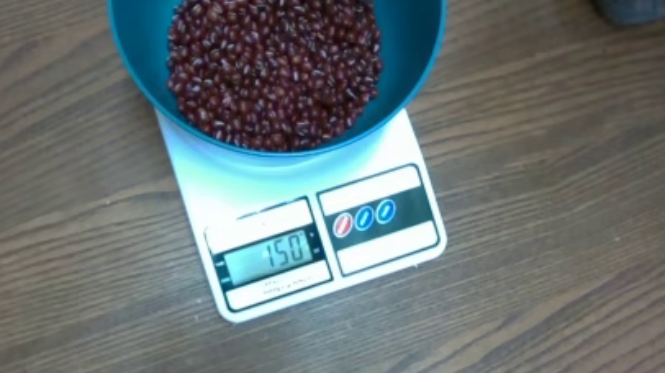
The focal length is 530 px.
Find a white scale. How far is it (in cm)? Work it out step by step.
Pixel: (315, 223)
Edges: (190, 219), (420, 149)
Apparent span = √((420 - 190)² + (219 - 149)²) = 240 px
Actual span ≈ 15.3 cm
Distance = focal length · actual span / apparent span = 530 · 15.3 / 240 = 33.8 cm
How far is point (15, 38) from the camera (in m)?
0.358
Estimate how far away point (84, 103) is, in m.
0.355
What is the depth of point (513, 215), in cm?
36.4
